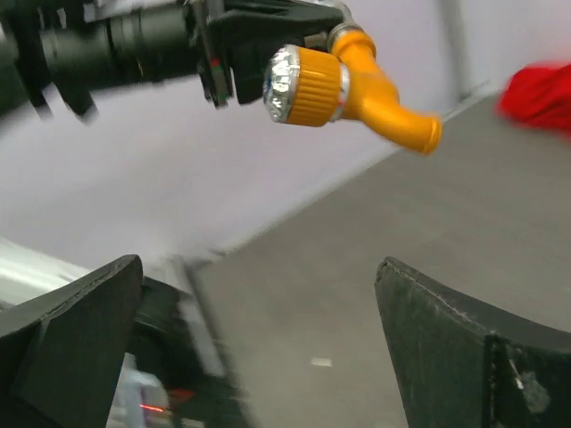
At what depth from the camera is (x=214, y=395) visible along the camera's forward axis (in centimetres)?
47.6

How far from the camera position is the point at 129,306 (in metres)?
0.135

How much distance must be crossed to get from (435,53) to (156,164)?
2.062 feet

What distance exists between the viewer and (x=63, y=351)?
9.0cm

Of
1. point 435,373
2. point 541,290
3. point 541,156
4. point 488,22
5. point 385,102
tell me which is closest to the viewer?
point 435,373

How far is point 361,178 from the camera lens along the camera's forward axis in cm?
73.8

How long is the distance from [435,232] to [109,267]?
19.84 inches

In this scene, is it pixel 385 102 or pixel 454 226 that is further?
pixel 454 226

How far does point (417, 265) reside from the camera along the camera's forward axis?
526 millimetres

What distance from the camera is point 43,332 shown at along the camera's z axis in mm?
81

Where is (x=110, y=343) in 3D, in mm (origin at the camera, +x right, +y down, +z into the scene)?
(-53, 39, 117)

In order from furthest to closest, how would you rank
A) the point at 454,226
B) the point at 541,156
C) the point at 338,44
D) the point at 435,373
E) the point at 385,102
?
the point at 541,156 → the point at 454,226 → the point at 338,44 → the point at 385,102 → the point at 435,373

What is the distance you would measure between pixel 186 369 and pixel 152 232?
13.55 inches

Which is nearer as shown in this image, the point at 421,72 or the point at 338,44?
the point at 338,44

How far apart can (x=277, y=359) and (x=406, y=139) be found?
1.202ft

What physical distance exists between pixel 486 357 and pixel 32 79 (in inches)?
12.76

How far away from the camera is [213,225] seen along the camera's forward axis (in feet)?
2.662

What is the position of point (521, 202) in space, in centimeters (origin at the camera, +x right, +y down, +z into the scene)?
(30.9, -1.4, 54.2)

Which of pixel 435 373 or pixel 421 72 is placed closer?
pixel 435 373

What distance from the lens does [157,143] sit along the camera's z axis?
70.3 centimetres

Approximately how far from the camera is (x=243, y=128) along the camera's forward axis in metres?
0.760

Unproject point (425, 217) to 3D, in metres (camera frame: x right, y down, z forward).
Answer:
(0.201, 0.006, 0.591)

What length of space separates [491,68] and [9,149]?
0.890 meters
